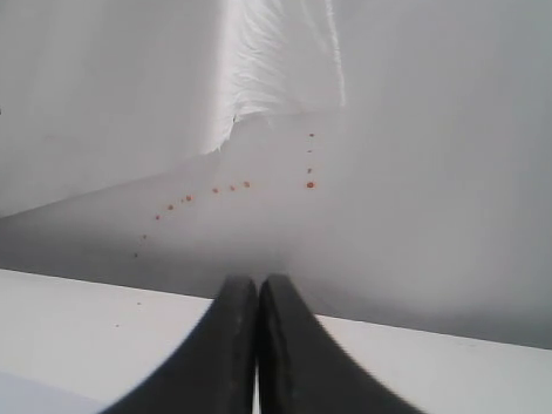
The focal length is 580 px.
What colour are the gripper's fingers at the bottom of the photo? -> Black
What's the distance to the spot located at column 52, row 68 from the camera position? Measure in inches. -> 27.8 in
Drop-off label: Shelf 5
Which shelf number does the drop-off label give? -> Shelf 5
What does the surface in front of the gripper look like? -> It is a plain, pale, flat surface with a grey sheet-like backdrop behind it.
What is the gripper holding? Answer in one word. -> Nothing
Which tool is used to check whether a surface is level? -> A spirit level
